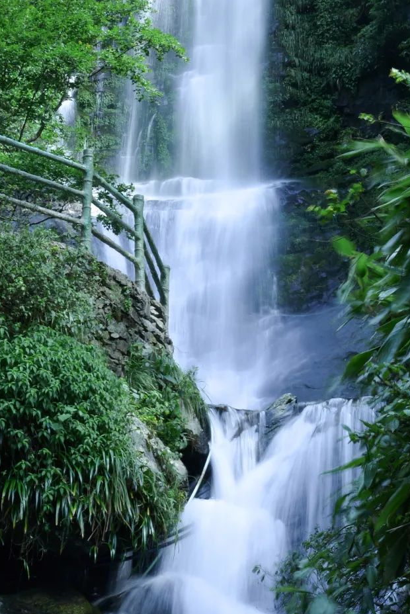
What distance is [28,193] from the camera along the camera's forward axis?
9.30 meters

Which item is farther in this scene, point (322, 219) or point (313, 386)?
point (313, 386)

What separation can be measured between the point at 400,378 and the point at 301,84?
16983 millimetres

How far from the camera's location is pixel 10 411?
19.3 feet

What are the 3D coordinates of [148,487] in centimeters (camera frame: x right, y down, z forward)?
(-45, 143, 679)

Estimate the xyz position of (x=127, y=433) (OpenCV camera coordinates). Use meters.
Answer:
(-0.61, 0.99, 6.66)

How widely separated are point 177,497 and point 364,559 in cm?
500

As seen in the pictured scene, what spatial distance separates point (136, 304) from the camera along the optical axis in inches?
340

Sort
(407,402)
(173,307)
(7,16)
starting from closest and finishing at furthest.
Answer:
(407,402) < (7,16) < (173,307)

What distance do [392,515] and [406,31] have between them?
16005mm

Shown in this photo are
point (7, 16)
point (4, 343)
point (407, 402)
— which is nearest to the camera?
point (407, 402)

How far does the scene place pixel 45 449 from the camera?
600 centimetres

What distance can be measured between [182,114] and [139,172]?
187 centimetres

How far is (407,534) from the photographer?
2.39 metres

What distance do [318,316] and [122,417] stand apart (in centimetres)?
847

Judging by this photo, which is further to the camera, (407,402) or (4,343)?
(4,343)

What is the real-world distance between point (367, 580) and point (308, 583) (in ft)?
2.37

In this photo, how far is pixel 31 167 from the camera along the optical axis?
32.0ft

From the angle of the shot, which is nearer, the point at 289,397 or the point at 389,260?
the point at 389,260

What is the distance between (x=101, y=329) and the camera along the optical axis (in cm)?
787

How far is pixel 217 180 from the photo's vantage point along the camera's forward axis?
17.8m

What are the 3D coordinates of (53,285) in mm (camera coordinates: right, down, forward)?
(-1232, -179, 6811)

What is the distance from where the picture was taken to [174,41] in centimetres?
1255
